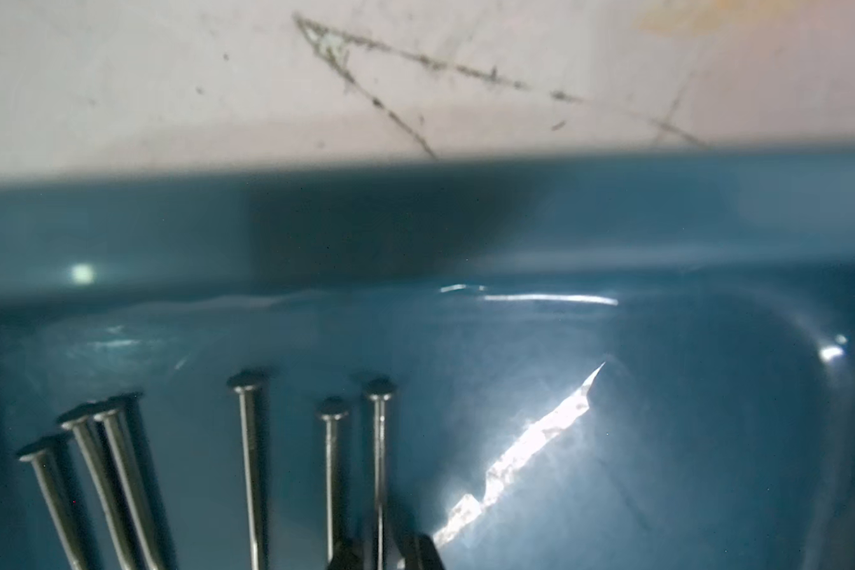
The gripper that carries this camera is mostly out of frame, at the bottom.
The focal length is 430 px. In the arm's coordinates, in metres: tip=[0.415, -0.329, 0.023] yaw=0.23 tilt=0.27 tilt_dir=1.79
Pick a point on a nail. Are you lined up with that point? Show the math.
Nail: pixel (110, 418)
Going straight down, the gripper lands at: (387, 552)
Gap right in the picture ≈ -0.057 m
Gap up in the picture ≈ 0.034 m
Picture right, in the arm's axes = (cos(yaw), sin(yaw)) = (cos(0.23), sin(0.23)) = (0.974, 0.228)
Picture up, in the arm's axes = (-sin(yaw), cos(yaw)) = (-0.228, 0.974)
Move = gap right × picture right + gap up × picture up = -0.057 × (0.974, 0.228) + 0.034 × (-0.228, 0.974) = (-0.063, 0.020) m
New position = tip + move = (0.415, -0.329) + (-0.063, 0.020) = (0.352, -0.309) m
Distance to move = √((-0.063)² + 0.020²) = 0.066 m
Lined up (within 0.02 m)? 0.066 ≥ 0.02, so no
